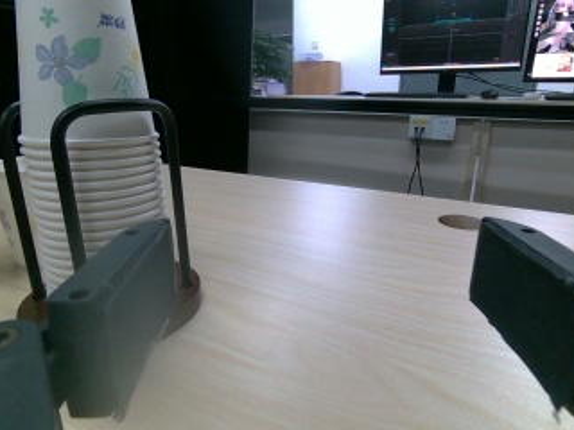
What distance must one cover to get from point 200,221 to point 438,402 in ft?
0.971

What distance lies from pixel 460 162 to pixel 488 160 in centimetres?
9.7

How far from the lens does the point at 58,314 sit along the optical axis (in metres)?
0.063

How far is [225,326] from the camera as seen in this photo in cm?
23.2

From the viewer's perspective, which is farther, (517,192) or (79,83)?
(517,192)

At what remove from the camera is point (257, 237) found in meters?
0.367

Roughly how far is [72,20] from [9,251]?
0.797ft

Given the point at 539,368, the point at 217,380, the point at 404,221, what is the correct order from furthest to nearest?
the point at 404,221, the point at 217,380, the point at 539,368

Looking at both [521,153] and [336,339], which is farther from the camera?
[521,153]

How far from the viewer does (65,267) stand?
0.208 m

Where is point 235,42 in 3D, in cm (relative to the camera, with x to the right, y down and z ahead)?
(-18.1, -61.3, 137.9)

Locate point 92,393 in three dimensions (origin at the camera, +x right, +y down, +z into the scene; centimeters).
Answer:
(-3.4, 3.1, 6.7)

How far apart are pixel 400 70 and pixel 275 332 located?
5.995 ft

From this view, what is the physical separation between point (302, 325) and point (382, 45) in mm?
1849

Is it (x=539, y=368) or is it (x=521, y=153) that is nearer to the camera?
(x=539, y=368)

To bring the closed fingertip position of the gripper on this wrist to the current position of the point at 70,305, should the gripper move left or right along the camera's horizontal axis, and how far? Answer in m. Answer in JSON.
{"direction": "left", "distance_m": 0.044}

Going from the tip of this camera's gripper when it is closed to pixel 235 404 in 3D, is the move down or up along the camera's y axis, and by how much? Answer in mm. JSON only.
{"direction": "down", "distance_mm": 79}

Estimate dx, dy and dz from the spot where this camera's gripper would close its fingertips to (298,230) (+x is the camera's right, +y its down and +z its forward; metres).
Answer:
(0.002, 0.009, 0.275)

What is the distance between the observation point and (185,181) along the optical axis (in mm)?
578

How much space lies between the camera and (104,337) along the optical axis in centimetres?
6.5

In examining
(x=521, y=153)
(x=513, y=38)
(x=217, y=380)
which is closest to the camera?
(x=217, y=380)

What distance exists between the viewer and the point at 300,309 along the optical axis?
25.0 centimetres

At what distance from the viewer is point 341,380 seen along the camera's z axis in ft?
0.619

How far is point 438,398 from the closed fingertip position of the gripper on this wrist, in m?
0.117

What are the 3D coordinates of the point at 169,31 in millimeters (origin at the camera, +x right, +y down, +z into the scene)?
(-432, -677, 1432)

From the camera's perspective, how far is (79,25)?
188 mm

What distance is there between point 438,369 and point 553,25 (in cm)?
176.4
